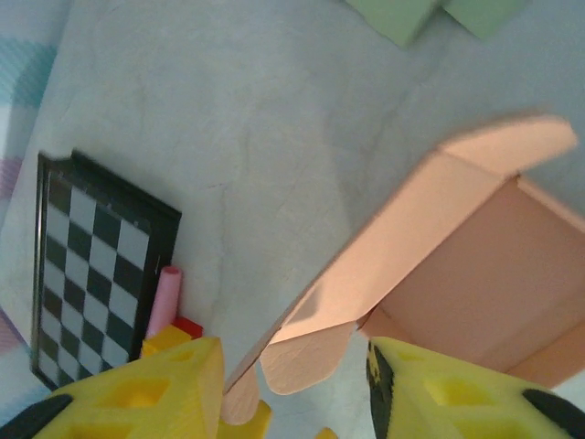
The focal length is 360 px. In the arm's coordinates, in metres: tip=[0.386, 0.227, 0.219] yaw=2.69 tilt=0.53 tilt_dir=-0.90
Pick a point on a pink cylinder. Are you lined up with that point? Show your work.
Pink cylinder: at (166, 296)
Where the gripper would land: (419, 208)
Offset right in the picture ≈ -0.252 m
Offset up in the picture ≈ -0.113 m
Picture right, in the arm's axes = (cos(yaw), sin(yaw)) = (cos(2.69), sin(2.69)) = (-0.900, 0.436)
Picture up, in the arm's axes = (-sin(yaw), cos(yaw)) = (-0.436, -0.900)
Move = offset right * picture right + offset up * picture up = -0.252 * (-0.900, 0.436) + (-0.113) * (-0.436, -0.900) = (0.276, -0.008) m
Target = tip + move = (0.386, 0.227) + (0.276, -0.008) = (0.662, 0.219) m
Distance to move = sqrt(0.276^2 + (-0.008)^2) = 0.276 m
Lined up (within 0.02 m)? 0.276 >= 0.02, so no
